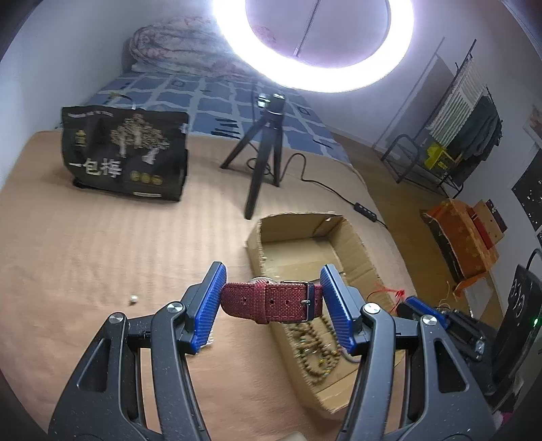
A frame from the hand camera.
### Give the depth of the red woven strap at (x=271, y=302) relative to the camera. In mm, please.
91 mm.

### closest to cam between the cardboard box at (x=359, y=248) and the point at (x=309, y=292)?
The point at (x=309, y=292).

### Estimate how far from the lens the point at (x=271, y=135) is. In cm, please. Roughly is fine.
30 cm.

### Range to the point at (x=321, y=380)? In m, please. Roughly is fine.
0.21 m.

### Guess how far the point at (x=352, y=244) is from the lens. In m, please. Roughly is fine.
0.33 m.

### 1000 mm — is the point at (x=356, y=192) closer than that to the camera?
Yes.

